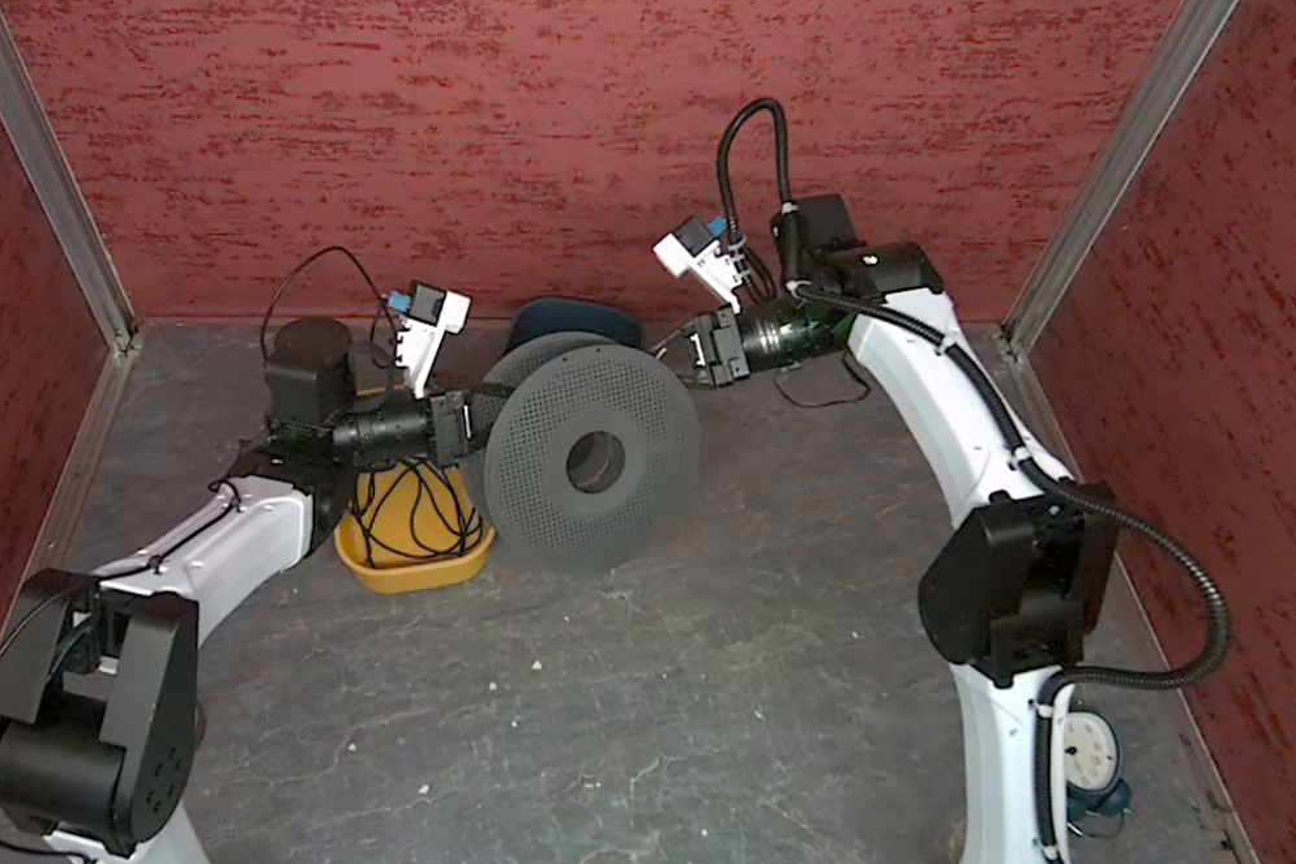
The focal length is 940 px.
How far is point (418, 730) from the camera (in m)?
0.904
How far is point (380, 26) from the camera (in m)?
0.947
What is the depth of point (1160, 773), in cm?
88.1
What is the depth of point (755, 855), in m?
0.832
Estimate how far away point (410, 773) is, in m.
0.876
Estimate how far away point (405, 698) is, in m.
0.920
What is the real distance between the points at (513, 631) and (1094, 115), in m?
0.837
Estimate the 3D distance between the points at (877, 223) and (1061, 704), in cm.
67.9
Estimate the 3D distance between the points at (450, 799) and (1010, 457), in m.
0.564
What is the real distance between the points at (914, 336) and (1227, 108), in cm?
53.8
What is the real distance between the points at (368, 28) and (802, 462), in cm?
67.8
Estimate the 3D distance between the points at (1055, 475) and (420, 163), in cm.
74.2
